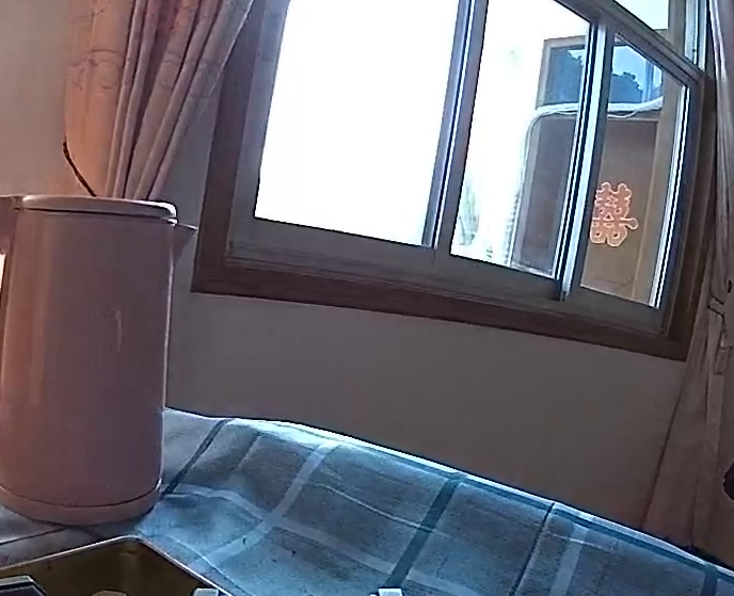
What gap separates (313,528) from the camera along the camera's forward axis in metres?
0.436

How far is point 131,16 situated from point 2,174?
347 millimetres

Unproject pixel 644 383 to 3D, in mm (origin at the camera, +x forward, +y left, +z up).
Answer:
(2132, -973, -257)

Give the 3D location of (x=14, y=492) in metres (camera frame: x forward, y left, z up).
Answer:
(0.402, 0.250, -0.130)

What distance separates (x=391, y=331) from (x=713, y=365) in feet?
4.632

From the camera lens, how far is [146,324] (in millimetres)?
442

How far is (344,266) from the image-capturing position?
1.457 m

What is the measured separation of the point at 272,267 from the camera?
1.319 metres

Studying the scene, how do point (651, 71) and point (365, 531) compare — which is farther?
point (651, 71)

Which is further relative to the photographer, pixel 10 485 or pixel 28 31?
pixel 28 31

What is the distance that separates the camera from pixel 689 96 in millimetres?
2163

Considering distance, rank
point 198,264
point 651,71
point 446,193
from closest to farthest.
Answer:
point 198,264 < point 446,193 < point 651,71

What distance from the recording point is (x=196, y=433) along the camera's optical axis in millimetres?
547

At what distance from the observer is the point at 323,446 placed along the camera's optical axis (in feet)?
1.677

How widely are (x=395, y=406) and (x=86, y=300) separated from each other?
1.171 metres

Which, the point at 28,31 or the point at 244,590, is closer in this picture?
the point at 244,590

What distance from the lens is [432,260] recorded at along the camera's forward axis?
160.7 cm

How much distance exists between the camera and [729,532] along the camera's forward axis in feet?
6.854

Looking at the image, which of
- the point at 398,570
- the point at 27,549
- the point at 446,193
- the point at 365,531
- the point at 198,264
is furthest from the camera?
the point at 446,193

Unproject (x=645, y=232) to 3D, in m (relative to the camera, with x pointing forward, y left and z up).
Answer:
(2.227, -1.007, 0.272)

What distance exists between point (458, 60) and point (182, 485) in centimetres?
138.7

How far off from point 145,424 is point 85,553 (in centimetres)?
16.1

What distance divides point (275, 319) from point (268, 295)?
0.170 ft
